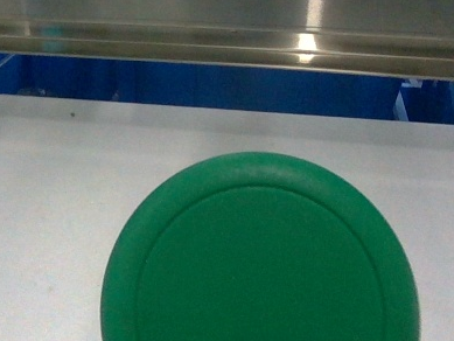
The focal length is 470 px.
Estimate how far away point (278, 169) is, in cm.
6.6
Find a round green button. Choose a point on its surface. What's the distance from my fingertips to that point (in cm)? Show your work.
Where the fingertips would meet: at (242, 260), depth ≈ 10.1 cm
Round green button: at (259, 301), depth ≈ 6.4 cm
Forward = object depth - fingertip depth = 6.4 - 10.1 = -3.7 cm
Right of the fingertips ≈ -0.1 cm
Down from the fingertips ≈ -0.3 cm
Straight-line distance = sqrt(forward^2 + right^2 + down^2) = sqrt((-3.7)^2 + (-0.1)^2 + (-0.3)^2) = 3.7 cm
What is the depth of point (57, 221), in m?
0.38
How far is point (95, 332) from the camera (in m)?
0.31
